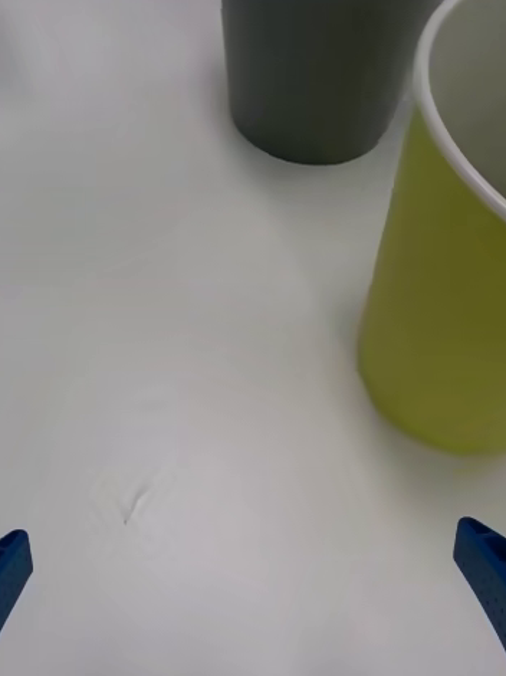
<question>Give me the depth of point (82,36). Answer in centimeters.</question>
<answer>60.0 centimeters</answer>
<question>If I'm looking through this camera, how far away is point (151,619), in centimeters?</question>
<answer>32.1 centimeters</answer>
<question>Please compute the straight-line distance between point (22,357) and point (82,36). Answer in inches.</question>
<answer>15.1 inches</answer>
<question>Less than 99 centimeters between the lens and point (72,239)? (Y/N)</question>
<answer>Y</answer>
